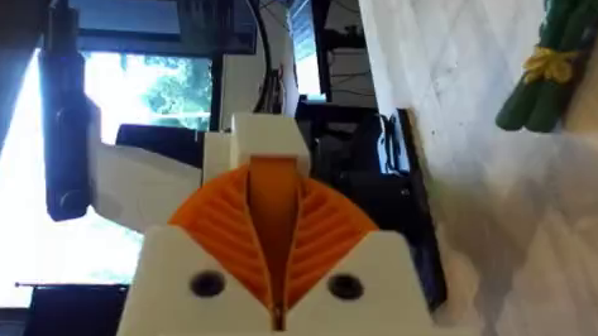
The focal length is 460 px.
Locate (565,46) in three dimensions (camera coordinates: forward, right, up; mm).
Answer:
(245, 135, 62)

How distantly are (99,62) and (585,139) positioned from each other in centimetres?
350.9

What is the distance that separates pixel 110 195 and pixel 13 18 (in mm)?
3419

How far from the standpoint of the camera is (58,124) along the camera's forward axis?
281 millimetres

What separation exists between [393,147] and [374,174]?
0.052 m

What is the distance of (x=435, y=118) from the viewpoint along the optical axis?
1.391ft

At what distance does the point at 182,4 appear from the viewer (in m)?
2.018

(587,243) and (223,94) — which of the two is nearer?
(587,243)

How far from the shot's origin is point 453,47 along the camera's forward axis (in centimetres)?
39.5

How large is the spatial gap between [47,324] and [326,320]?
2.003 metres

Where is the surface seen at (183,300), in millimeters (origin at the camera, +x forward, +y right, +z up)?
(108, -27, -31)

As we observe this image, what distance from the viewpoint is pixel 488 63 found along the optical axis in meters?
0.343

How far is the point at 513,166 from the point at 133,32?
11.155 ft

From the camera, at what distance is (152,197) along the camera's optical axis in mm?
288

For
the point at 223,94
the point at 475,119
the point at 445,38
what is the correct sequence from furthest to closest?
the point at 223,94, the point at 445,38, the point at 475,119

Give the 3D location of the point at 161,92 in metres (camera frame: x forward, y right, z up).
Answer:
(3.299, -1.009, 0.551)

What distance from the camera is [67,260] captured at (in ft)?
7.936

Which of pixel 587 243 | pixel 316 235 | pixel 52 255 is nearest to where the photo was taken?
pixel 316 235

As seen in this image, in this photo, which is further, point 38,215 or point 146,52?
point 146,52

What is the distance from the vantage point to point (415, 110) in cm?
47.0

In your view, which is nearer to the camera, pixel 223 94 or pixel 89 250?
pixel 89 250

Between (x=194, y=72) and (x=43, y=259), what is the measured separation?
1649 mm

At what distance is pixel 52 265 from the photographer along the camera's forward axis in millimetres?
2391
